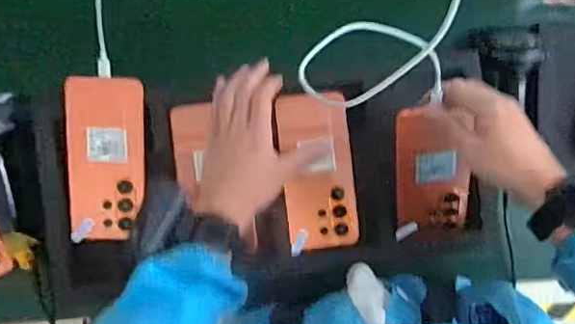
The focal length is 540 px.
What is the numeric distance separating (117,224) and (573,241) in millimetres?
451

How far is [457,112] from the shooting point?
0.470m

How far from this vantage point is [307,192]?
600 millimetres

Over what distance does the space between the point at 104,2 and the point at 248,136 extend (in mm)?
197

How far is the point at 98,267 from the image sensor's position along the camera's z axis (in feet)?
2.000

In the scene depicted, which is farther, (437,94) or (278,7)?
(278,7)

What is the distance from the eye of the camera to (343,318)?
477mm

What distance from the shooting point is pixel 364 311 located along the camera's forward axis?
1.569ft

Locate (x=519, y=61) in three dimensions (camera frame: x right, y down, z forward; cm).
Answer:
(26.1, -11.3, 58.8)

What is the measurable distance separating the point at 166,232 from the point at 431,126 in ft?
0.842

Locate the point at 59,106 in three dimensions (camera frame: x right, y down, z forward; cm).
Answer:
(-23.7, -5.7, 59.8)

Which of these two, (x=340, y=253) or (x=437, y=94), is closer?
(x=437, y=94)

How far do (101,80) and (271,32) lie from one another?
183mm

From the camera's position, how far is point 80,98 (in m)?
0.584

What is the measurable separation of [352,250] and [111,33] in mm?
343

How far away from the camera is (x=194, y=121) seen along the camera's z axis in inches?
24.16

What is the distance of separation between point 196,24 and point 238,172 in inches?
6.70

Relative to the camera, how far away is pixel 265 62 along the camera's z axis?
1.918ft

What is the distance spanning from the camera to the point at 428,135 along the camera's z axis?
0.492 meters

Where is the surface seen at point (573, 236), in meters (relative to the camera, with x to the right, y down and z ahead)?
(0.229, 0.060, 0.412)
